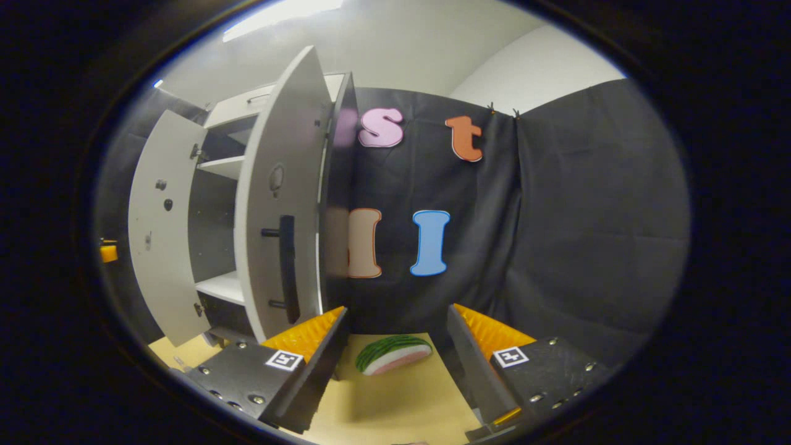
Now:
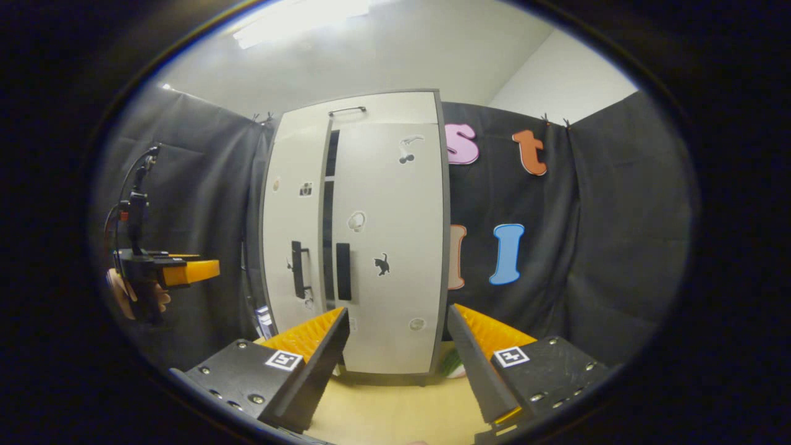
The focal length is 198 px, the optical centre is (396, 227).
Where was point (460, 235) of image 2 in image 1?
[374, 220]
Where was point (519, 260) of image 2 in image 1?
[445, 250]
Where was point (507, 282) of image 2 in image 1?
[431, 274]
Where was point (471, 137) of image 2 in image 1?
[397, 121]
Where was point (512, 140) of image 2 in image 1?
[444, 125]
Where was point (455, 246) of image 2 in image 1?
[366, 232]
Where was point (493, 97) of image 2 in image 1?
[451, 91]
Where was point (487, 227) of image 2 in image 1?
[405, 212]
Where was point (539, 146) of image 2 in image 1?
[476, 132]
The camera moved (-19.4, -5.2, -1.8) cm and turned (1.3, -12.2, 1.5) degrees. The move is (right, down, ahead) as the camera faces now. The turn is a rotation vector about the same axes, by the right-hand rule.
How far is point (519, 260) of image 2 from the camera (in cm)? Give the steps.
Match in image 1: (445, 250)
Lens distortion: too large to triangulate
Estimated depth ≈ 80.2 cm
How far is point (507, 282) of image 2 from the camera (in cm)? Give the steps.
Match in image 1: (431, 274)
Lens distortion: too large to triangulate
Estimated depth ≈ 81.1 cm
